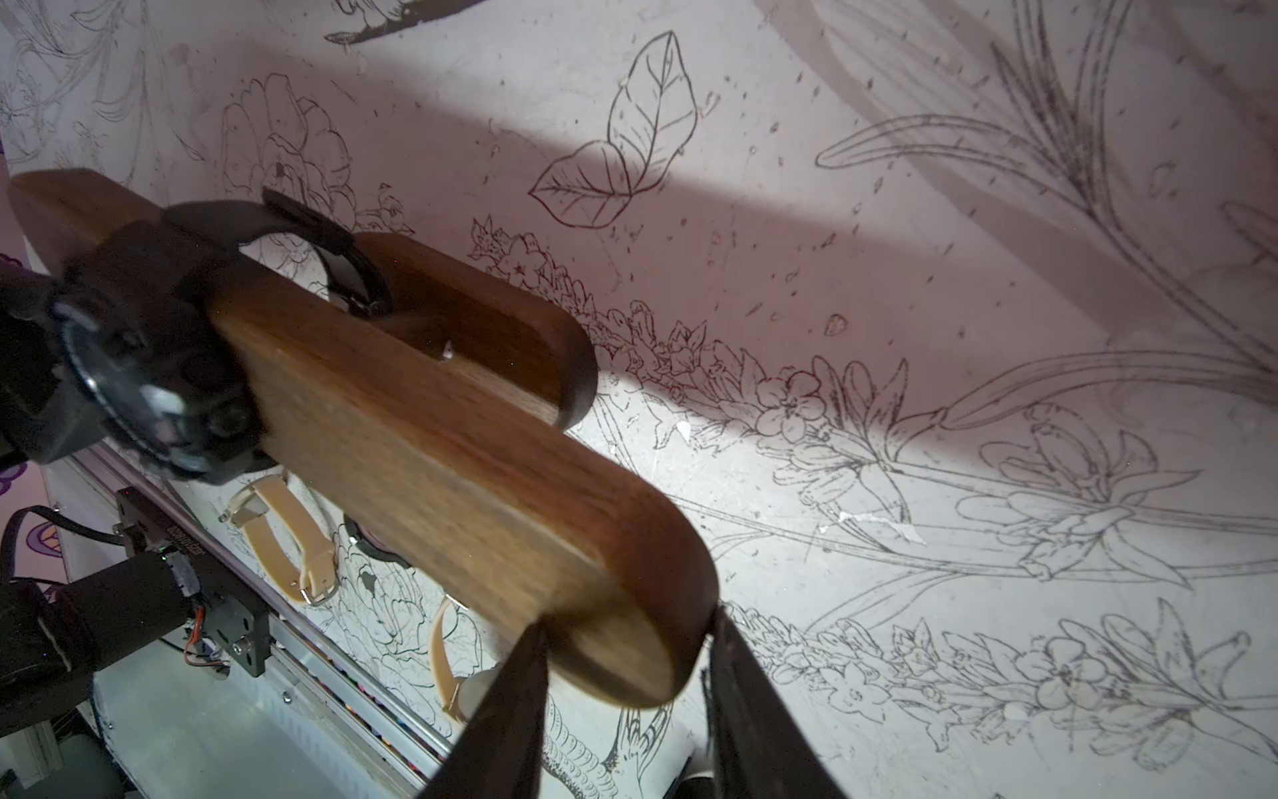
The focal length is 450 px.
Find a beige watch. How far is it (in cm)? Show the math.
Position in the image: (308, 584)
Edges: (243, 488), (331, 595)
Size in the image = √((331 - 243)² + (595 - 488)²) = 139 px
Actual size ≈ 8.0 cm
Distance from the camera = focal length × actual size / size in the image = 450 × 8.0 / 139 = 25.9 cm
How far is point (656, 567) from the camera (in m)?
0.079
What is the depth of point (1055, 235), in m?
0.107
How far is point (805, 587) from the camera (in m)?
0.154
